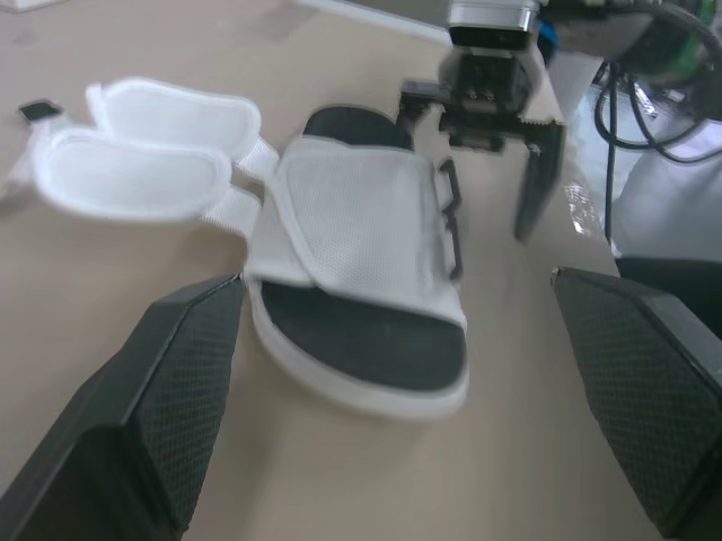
Taking depth into account, pixel (581, 216) and pixel (599, 362) are 34.2 centimeters apart.
Measured in 3D, the distance from pixel (405, 253) to pixel (243, 129) is 13.6 centimeters.
Comparing pixel (581, 216) and pixel (405, 253), the more distant object is pixel (581, 216).
From the viewpoint of this photo, pixel (598, 310) is 8.4 centimeters away.
In the real scene, pixel (448, 61) and pixel (439, 277) are separated by 15.0 centimeters, point to point.
Between pixel (439, 277) and pixel (448, 61), the one that comes first in depth is pixel (439, 277).
Pixel (599, 362) sits 8.3 centimeters from the camera.
